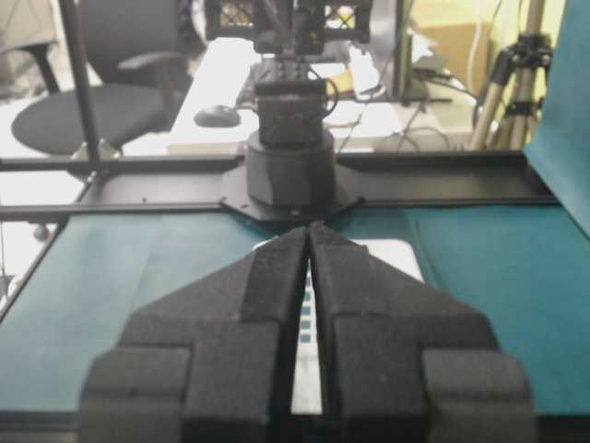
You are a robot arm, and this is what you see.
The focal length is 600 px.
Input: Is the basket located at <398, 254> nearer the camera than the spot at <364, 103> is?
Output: Yes.
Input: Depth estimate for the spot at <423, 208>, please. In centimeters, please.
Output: 82.4 centimeters.
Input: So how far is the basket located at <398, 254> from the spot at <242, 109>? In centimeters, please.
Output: 67.4 centimeters.
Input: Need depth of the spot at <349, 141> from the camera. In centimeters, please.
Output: 116.4 centimeters.
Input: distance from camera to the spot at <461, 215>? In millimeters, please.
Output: 808 millimeters.
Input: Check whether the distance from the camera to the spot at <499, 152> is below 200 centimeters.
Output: Yes.
